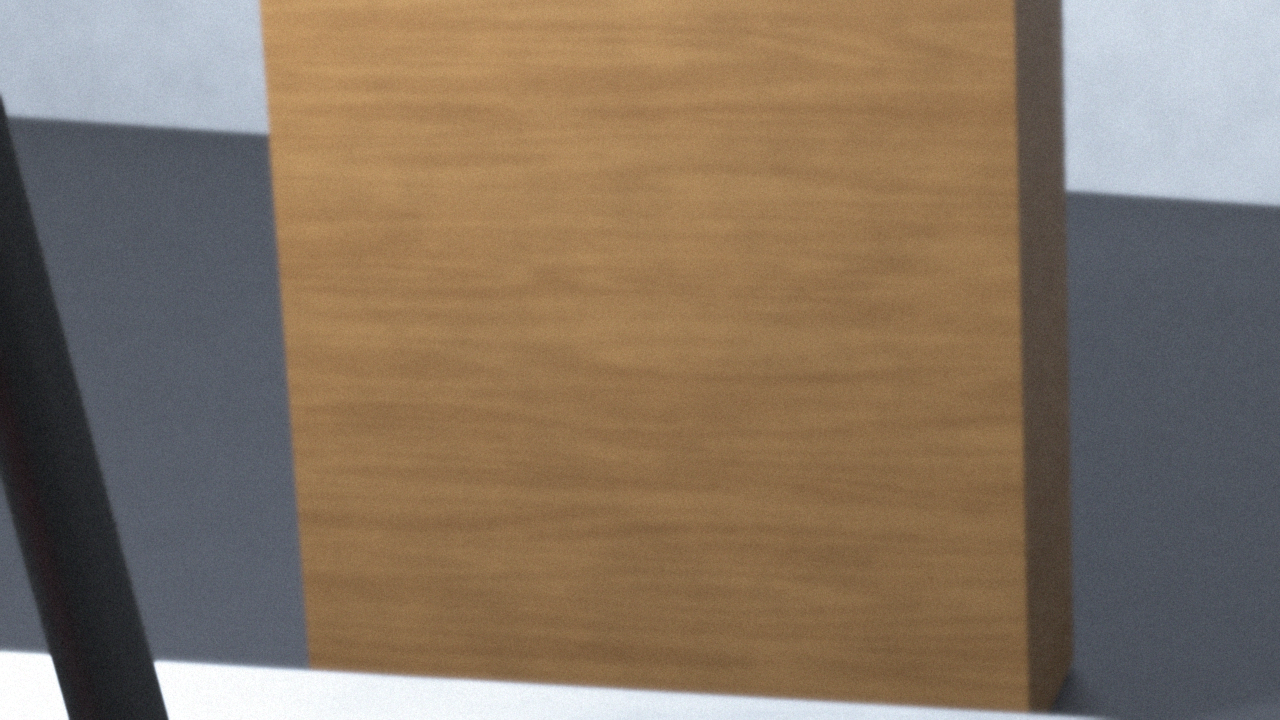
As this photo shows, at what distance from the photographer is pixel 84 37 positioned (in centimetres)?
467.3

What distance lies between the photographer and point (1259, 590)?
2.876m

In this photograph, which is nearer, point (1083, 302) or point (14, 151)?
point (14, 151)

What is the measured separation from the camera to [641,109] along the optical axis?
99.50 inches

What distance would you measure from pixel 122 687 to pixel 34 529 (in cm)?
2.4

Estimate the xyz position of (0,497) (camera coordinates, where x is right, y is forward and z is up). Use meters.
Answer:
(-0.546, 3.247, -0.117)

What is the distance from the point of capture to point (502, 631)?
266.4 centimetres

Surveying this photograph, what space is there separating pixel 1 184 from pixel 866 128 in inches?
81.43

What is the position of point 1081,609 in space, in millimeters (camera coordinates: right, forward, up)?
(331, 2854, -187)

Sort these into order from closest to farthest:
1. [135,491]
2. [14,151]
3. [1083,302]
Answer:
[14,151] < [135,491] < [1083,302]

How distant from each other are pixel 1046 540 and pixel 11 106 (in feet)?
7.965

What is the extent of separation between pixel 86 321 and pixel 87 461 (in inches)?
132.79

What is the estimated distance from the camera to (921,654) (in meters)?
2.581

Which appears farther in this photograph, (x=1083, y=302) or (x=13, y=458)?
(x=1083, y=302)

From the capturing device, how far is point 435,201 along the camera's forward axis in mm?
2587

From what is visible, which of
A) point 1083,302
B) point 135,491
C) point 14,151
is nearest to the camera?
point 14,151

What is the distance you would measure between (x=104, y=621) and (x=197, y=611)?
2.506 metres

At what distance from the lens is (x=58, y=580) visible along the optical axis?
455 mm

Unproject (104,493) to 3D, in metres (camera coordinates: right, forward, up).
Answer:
(-0.064, 0.455, -0.016)

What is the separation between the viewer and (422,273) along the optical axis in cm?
260.5

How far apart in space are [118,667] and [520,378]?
7.040 ft

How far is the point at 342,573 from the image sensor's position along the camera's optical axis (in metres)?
2.686
